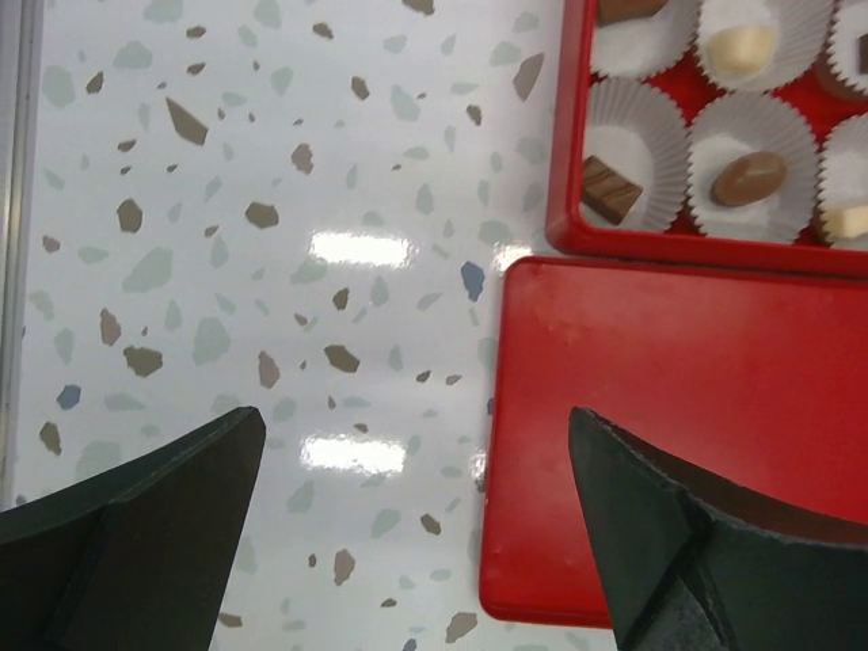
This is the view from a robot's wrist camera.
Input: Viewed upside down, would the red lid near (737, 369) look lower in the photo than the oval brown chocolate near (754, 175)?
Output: no
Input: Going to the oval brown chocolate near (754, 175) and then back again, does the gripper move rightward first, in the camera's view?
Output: yes
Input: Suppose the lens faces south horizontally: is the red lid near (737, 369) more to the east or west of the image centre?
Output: west
